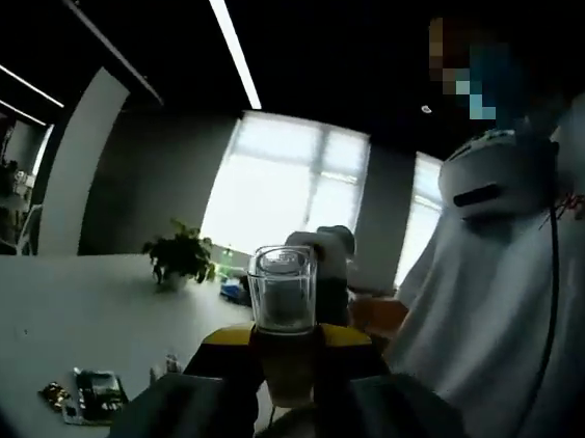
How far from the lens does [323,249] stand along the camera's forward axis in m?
0.221

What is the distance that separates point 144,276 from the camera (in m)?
0.997

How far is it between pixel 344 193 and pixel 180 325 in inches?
91.81

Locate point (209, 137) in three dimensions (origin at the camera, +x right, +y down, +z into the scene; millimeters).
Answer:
(-1119, -1115, 2694)

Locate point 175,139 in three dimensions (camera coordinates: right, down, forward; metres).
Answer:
(-1.670, -1.153, 2.686)

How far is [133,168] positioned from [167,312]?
2.895 meters

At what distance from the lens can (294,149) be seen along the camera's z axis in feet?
8.886

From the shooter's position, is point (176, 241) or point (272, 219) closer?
point (176, 241)

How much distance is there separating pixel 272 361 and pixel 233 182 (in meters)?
2.734

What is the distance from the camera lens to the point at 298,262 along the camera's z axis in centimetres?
9.5

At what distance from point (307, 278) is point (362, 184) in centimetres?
268.7

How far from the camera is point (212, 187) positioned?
261.0cm

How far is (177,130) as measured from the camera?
270.7cm

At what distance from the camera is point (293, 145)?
271.5 cm

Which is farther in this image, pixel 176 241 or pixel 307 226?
pixel 307 226

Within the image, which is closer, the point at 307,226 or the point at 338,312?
the point at 338,312

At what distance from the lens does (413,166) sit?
8.402 feet
